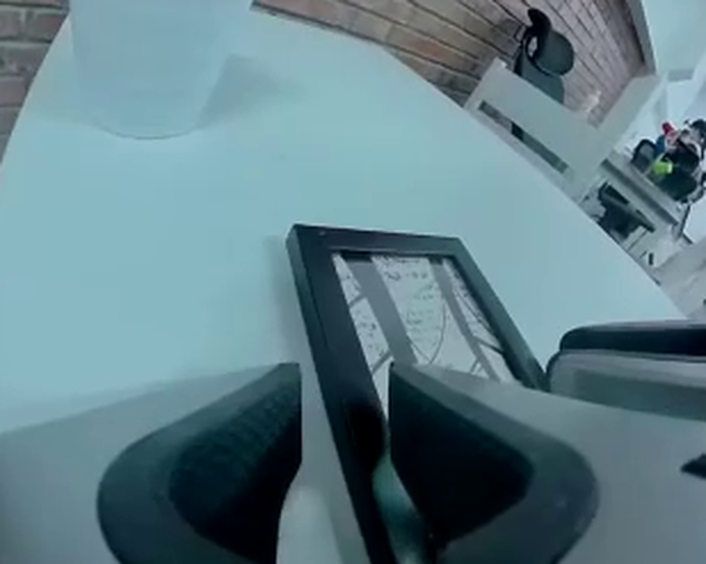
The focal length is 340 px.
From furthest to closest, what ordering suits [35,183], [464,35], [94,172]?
1. [464,35]
2. [94,172]
3. [35,183]

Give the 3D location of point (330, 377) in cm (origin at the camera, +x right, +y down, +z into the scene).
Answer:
(-0.8, 3.5, 12.9)

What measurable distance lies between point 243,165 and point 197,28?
0.293ft

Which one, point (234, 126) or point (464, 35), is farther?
point (464, 35)

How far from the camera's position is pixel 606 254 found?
14.71 inches

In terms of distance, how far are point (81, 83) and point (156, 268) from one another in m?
0.121

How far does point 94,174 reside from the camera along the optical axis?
0.484ft

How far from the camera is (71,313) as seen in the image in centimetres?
11.1

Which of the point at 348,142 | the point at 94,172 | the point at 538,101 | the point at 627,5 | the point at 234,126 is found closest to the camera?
the point at 94,172

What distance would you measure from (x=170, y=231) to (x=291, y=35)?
0.479 metres

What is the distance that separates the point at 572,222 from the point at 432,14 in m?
0.670

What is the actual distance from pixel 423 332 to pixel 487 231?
0.170 meters

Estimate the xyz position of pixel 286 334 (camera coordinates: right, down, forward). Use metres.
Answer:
(-0.028, 0.023, 0.150)

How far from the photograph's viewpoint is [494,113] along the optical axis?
79.9 centimetres

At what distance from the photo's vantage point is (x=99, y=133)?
162 mm

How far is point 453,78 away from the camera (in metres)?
0.927

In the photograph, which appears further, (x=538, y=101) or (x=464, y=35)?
(x=464, y=35)

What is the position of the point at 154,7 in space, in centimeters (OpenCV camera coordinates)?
(-9.1, -11.8, 10.9)

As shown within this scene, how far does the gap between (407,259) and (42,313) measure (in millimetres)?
153

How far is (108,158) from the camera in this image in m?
0.156

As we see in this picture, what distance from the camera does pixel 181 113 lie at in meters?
0.173

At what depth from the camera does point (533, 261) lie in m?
0.285

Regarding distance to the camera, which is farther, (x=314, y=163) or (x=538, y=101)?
(x=538, y=101)
